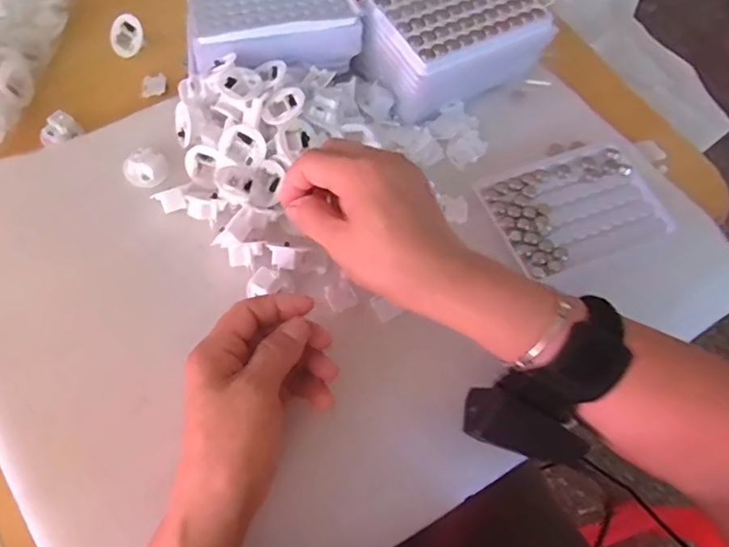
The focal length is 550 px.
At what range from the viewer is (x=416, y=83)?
43.4 centimetres

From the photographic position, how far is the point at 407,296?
0.315 metres

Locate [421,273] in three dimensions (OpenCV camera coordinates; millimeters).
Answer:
(29, 1, 311)

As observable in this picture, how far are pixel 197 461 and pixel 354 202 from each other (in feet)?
0.531

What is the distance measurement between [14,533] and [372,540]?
0.218 meters

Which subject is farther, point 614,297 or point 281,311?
point 614,297

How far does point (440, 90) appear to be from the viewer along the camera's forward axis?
0.451m

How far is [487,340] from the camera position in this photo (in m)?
0.321

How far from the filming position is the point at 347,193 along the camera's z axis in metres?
0.317

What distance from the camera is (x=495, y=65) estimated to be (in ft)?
1.540

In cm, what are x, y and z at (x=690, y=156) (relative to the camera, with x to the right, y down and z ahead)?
(26.6, -9.4, 51.4)

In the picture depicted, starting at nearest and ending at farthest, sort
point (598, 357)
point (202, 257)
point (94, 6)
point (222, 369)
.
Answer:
point (222, 369), point (598, 357), point (202, 257), point (94, 6)

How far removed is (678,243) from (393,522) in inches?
11.64

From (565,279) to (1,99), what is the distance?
433mm

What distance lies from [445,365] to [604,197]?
192mm

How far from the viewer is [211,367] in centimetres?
28.5

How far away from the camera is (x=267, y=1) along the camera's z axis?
457 millimetres

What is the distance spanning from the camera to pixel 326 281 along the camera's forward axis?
1.258 ft

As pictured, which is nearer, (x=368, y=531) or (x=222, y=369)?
(x=222, y=369)

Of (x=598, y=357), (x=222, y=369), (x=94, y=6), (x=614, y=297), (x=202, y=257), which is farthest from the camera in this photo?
(x=94, y=6)

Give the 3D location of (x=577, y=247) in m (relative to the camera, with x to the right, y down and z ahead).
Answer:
(0.150, -0.016, 0.429)

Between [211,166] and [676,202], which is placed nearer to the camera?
[211,166]

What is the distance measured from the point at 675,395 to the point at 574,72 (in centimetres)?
31.3
